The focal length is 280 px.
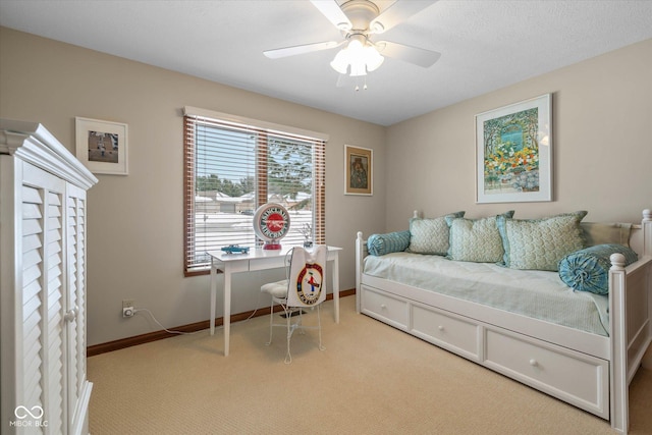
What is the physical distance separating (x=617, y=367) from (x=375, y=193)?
2955mm

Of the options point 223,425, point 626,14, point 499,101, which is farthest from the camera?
point 499,101

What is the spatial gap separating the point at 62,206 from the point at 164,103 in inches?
74.6

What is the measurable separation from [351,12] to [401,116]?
2.31 m

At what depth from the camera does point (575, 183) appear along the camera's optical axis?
95.6 inches

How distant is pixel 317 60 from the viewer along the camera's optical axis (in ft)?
7.77

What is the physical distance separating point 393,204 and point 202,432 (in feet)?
10.9

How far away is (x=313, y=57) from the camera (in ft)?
7.63

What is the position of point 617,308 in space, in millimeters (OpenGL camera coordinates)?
(1495, -464, -1454)

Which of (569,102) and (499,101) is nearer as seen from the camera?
(569,102)

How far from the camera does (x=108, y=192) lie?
2271 millimetres

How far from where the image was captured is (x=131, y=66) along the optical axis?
2357 mm

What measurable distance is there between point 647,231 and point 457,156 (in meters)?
1.67

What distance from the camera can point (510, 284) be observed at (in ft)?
6.29

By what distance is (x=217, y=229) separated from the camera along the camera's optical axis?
9.26ft

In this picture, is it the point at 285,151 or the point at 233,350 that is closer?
the point at 233,350

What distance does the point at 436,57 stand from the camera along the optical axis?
5.64ft

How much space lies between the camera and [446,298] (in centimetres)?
227

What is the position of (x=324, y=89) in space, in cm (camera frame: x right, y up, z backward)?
(-2, 132, -292)

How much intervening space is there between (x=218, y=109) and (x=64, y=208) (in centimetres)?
206

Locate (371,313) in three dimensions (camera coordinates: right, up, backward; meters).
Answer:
(0.48, -1.01, -3.00)

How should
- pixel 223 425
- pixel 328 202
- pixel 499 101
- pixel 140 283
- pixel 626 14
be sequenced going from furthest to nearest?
pixel 328 202
pixel 499 101
pixel 140 283
pixel 626 14
pixel 223 425

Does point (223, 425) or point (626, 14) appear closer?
point (223, 425)
